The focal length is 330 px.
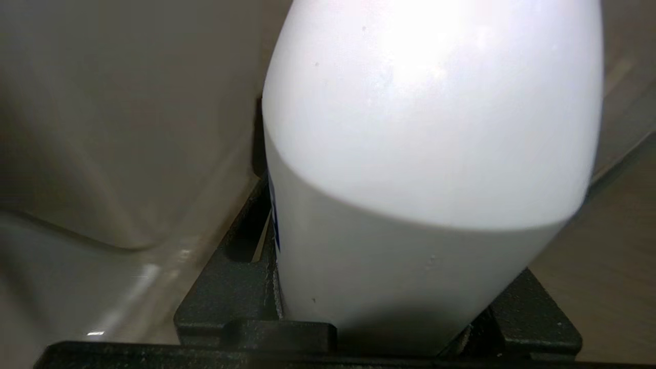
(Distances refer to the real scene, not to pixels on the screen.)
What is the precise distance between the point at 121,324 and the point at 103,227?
0.189 feet

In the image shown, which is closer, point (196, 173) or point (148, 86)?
point (148, 86)

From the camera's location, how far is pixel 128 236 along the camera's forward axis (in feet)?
0.623

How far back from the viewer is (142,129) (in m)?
0.162

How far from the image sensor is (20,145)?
0.123 m

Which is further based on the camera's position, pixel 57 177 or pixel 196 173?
pixel 196 173

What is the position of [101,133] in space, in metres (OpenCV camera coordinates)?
(-0.097, -0.022, 0.140)

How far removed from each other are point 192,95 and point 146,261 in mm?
108

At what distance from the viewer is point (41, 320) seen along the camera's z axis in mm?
154

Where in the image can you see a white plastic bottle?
[426, 153]

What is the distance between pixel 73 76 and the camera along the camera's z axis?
119 millimetres

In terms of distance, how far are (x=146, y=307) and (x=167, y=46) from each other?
15.3cm

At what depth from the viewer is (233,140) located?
0.880ft

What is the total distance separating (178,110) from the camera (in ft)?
0.608

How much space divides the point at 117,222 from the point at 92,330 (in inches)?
2.30

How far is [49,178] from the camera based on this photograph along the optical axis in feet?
0.460

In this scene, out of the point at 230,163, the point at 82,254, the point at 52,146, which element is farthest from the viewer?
the point at 230,163

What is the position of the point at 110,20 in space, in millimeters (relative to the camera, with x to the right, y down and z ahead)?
(-84, -63, 125)
